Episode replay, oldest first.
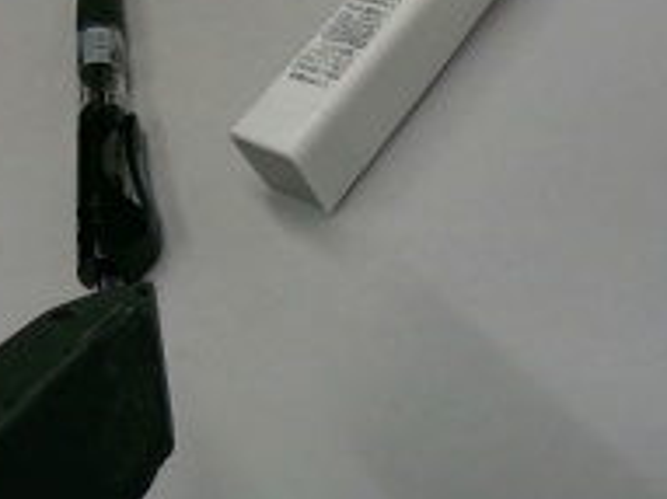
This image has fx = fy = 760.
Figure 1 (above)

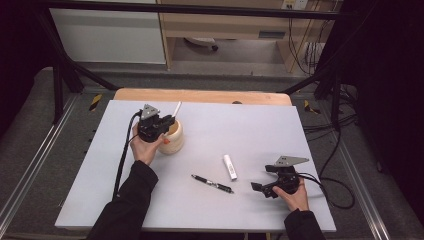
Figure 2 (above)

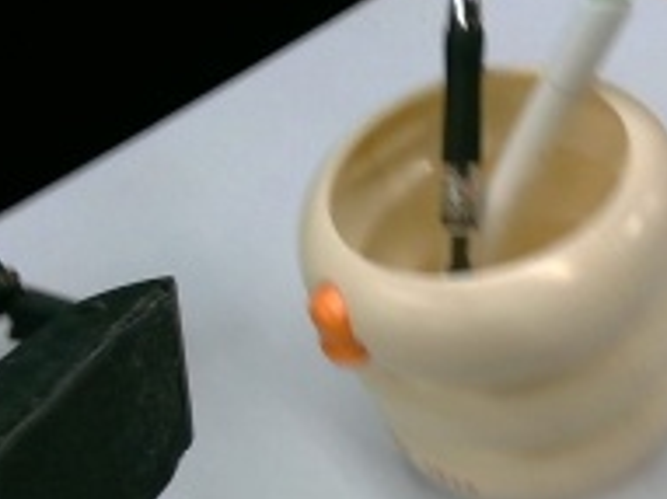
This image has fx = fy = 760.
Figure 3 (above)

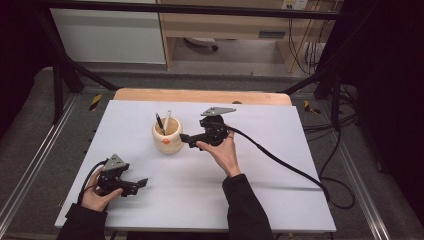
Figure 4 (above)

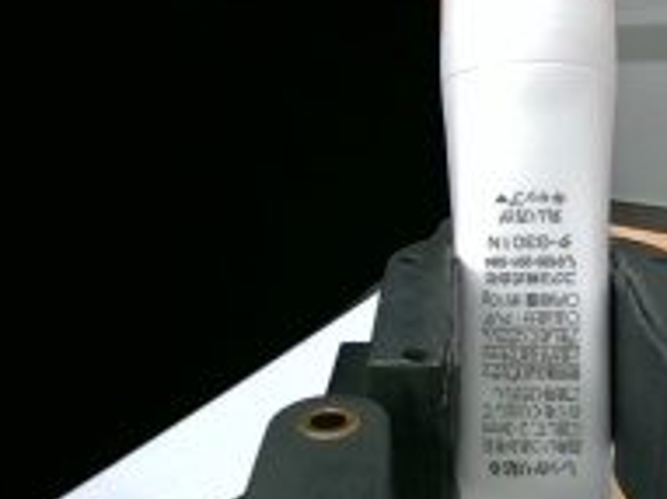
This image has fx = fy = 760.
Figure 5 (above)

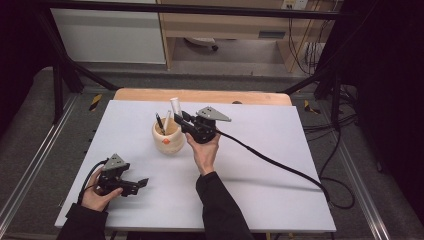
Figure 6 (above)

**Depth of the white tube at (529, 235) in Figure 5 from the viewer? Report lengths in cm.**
8.8 cm.

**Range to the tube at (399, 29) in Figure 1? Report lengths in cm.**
15.3 cm.

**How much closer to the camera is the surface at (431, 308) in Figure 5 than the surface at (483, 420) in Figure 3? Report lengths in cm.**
10.1 cm.

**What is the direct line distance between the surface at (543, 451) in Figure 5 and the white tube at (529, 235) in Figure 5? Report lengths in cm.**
2.6 cm.

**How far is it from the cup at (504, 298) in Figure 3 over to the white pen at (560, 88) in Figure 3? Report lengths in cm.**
6.3 cm.

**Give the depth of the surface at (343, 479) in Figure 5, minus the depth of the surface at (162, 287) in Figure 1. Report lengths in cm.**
-10.2 cm.

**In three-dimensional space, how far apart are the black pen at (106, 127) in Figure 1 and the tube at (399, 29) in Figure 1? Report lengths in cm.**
7.3 cm.

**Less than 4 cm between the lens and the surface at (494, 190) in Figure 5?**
No.

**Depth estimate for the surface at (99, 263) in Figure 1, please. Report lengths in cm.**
16.0 cm.

